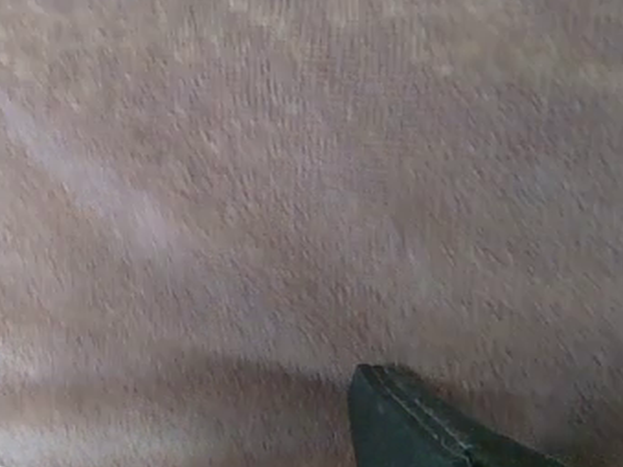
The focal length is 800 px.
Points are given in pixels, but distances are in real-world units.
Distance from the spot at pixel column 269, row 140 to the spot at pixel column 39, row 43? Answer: Approx. 6.3 cm.
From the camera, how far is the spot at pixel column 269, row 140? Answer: Approx. 15.8 cm.
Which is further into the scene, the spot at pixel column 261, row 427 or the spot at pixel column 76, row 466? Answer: The spot at pixel column 76, row 466.
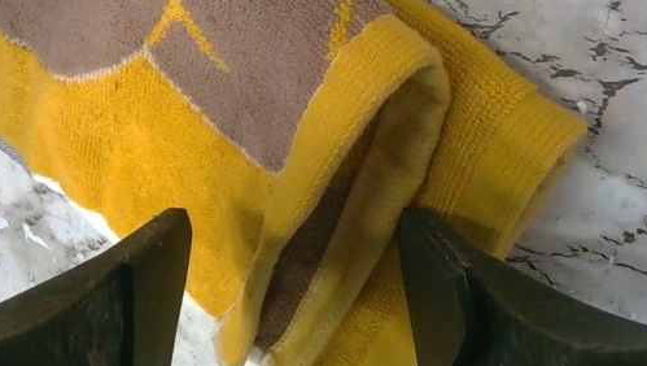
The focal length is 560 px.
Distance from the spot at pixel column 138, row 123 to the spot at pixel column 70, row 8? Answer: Approx. 4.0 cm.
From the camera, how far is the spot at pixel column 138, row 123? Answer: Approx. 17.1 cm.
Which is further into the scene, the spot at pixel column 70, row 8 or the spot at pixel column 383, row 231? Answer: The spot at pixel column 70, row 8.
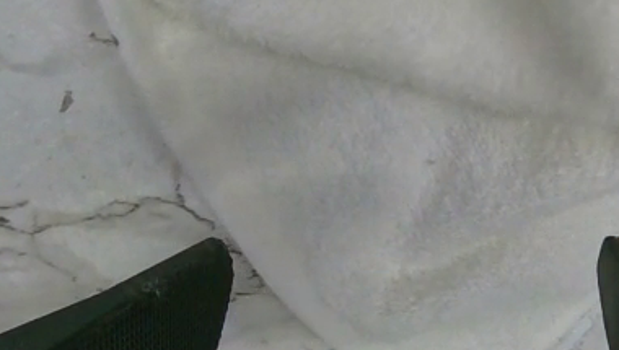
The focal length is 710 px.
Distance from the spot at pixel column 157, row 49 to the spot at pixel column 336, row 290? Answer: Approx. 9.2 cm.
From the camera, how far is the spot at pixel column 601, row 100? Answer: Approx. 19.0 cm.
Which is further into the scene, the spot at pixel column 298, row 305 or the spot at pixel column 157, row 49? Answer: The spot at pixel column 298, row 305.
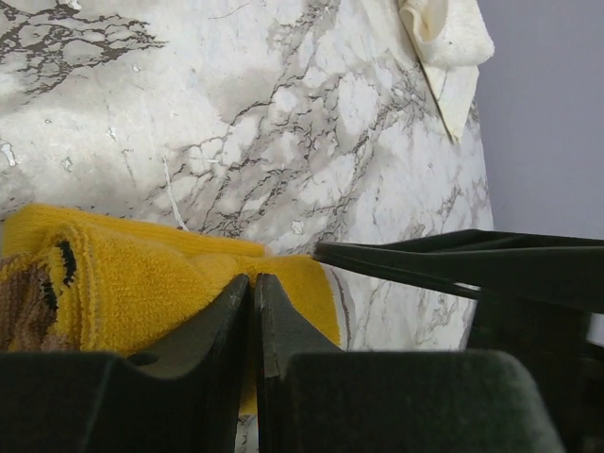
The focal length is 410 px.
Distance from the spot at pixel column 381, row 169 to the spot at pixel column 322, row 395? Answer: Approx. 31.2 cm.
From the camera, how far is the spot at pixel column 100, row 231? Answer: Approx. 10.4 cm.
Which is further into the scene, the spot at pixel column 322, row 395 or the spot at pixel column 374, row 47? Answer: The spot at pixel column 374, row 47.
